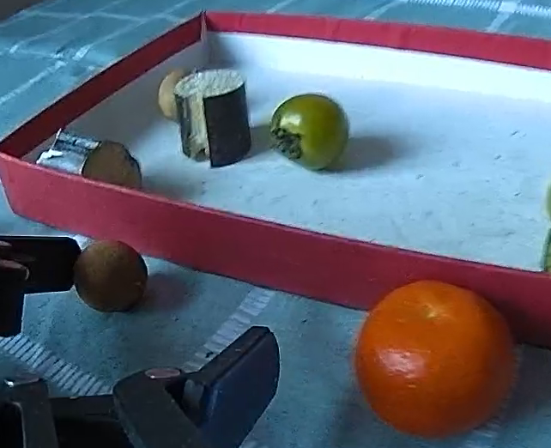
Along the camera's viewing axis, the point at <21, 136> is 0.29 m out.
Relative to the camera, the point at <109, 91> sits at a depth of 0.34 m.
Comparing the point at <333, 175> and the point at <482, 310>, the smaller distance from the camera belongs to the point at <482, 310>.
The point at <374, 344> lies at roughly 0.17 m from the camera.
Judging by eye, the point at <366, 69> is 0.36 m from the camera.
The depth of the point at <179, 347> is 0.21 m.
The distance from the point at <179, 347> to the point at <333, 175> is 0.11 m.
